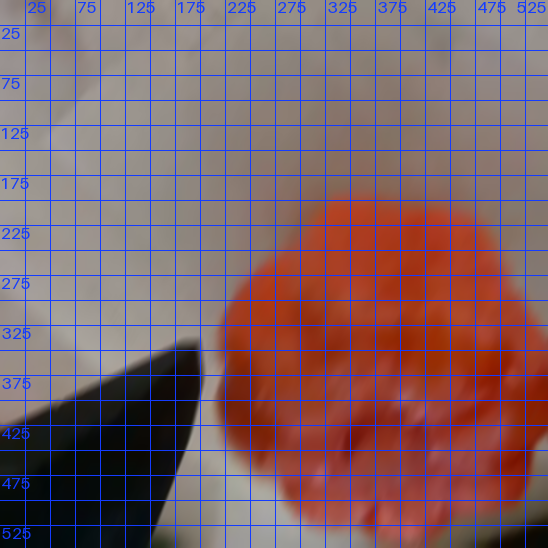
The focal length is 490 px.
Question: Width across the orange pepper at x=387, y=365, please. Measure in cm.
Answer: 7 centimeters or so.

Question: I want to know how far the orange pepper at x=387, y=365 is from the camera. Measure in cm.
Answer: The depth is 9 centimeters.

